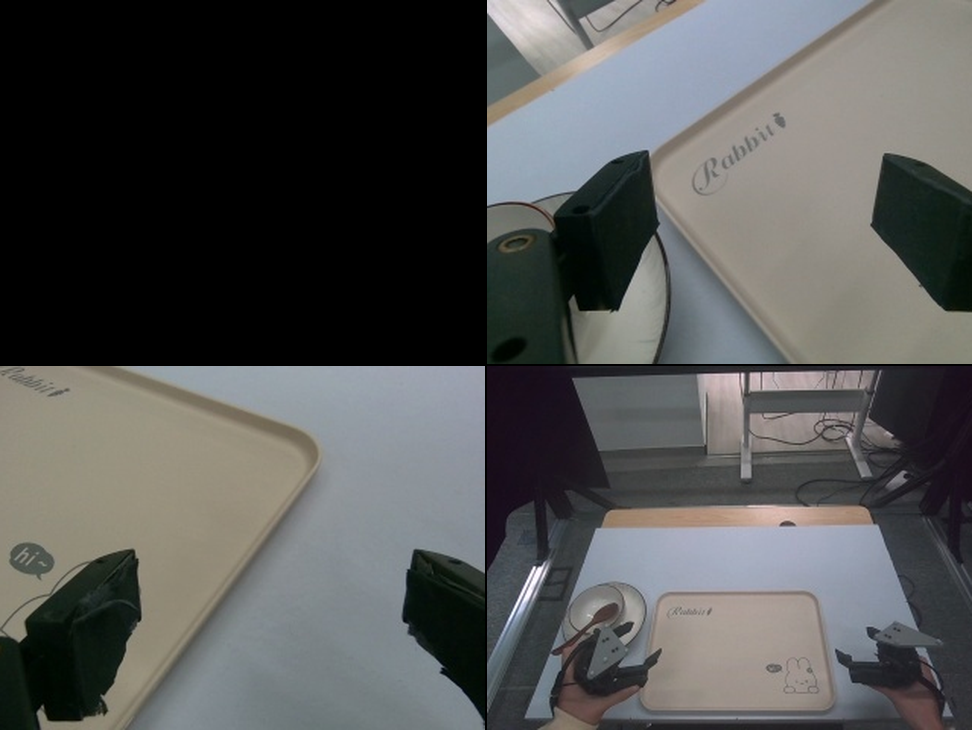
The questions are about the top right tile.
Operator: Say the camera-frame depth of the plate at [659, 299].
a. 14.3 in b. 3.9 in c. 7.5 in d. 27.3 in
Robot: c.
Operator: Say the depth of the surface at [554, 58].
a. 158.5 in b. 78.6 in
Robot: b.
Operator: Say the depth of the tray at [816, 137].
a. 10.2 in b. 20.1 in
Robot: a.
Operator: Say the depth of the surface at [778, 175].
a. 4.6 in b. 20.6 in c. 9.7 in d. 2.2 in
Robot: c.
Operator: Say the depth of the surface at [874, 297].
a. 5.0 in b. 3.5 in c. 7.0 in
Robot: c.
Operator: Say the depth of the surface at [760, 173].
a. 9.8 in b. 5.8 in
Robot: a.
